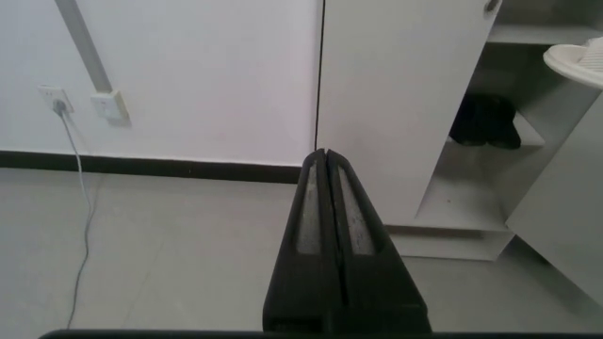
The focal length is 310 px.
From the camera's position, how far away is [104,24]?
2.106ft

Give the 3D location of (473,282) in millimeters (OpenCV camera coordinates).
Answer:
(403, 255, 702)

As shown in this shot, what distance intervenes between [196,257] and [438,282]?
567 mm

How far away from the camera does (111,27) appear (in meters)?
0.647

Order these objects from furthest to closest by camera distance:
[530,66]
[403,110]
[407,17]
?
[530,66]
[403,110]
[407,17]

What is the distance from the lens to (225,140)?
821 millimetres

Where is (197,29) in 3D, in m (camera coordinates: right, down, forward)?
(-0.215, -0.301, 0.642)

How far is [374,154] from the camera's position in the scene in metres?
0.525

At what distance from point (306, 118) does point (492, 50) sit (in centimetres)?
42.3

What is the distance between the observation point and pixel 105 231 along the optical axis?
77.3cm

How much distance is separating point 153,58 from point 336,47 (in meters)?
0.479

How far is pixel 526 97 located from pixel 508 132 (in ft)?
0.471

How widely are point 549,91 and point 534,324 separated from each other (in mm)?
481

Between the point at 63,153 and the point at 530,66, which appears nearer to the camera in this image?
the point at 530,66

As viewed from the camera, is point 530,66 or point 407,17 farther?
point 530,66

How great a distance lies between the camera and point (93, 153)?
87.2cm

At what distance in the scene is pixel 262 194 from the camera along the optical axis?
0.855m

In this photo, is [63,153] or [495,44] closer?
[495,44]

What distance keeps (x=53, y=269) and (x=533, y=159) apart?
1.062 meters

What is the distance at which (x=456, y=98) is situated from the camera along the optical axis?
453 millimetres

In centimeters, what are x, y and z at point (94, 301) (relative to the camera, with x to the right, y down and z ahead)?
(-44.1, 27.9, 65.1)

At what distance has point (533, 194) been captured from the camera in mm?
571

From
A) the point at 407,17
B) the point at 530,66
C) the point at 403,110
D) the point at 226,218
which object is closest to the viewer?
the point at 407,17
